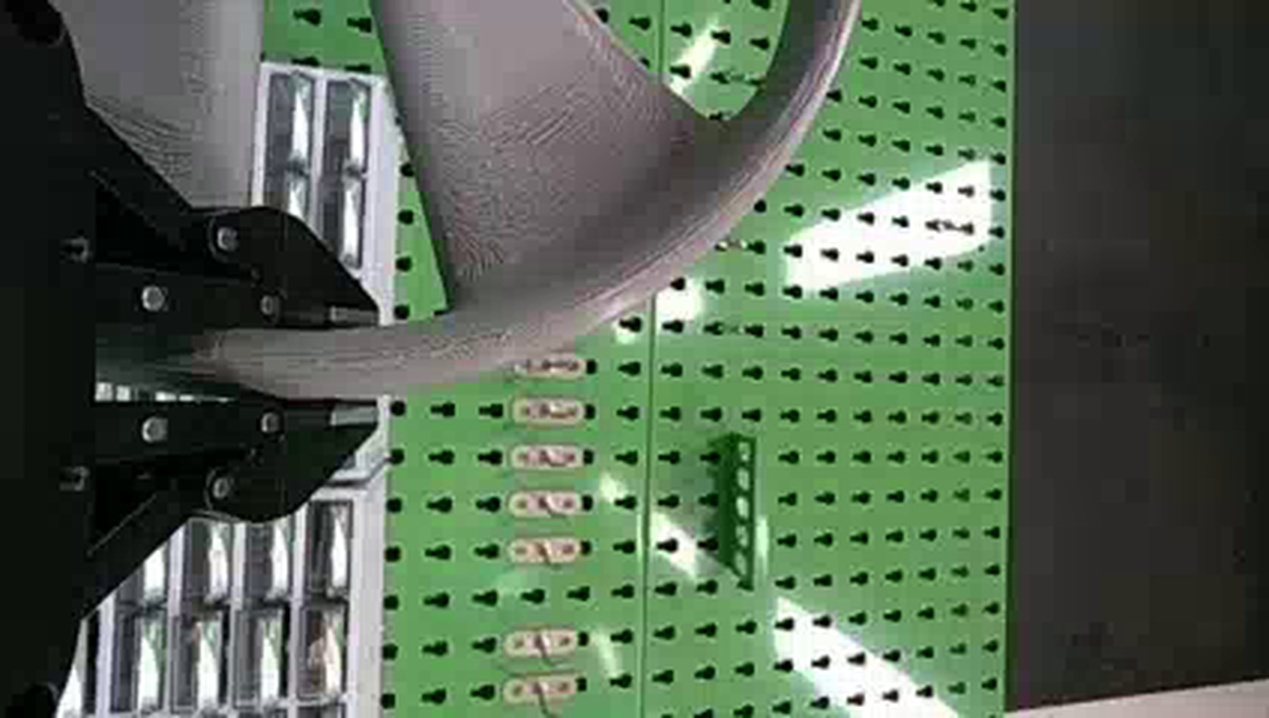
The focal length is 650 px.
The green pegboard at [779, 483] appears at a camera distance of 0.759 metres.
